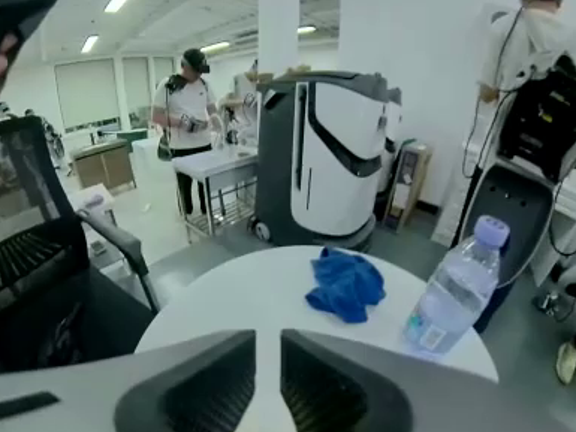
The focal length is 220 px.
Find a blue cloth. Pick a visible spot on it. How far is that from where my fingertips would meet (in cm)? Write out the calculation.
Where the fingertips would meet: at (253, 324), depth ≈ 10.7 cm
Blue cloth: at (347, 286), depth ≈ 30.0 cm
Ahead = object depth − fingertip depth = 30.0 − 10.7 = 19.3 cm
Right of the fingertips ≈ 11.9 cm
Down from the fingertips ≈ 4.2 cm
Straight-line distance = √(ahead² + right² + down²) = √(19.3² + 11.9² + 4.2²) = 23.1 cm
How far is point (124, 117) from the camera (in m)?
4.904
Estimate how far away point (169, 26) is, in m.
3.402
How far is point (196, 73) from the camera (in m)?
1.474
